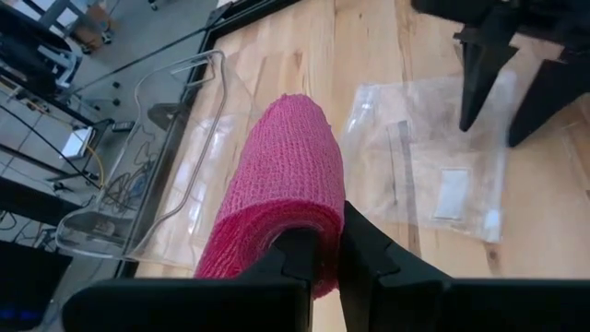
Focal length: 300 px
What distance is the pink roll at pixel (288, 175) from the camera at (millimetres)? 90 mm
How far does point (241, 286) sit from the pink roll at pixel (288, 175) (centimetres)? 5.7 cm
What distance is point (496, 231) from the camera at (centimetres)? 22.8 cm
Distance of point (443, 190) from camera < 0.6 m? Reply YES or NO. YES
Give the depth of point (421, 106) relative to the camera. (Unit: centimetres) 31.5 cm
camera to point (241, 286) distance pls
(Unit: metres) 0.034 m
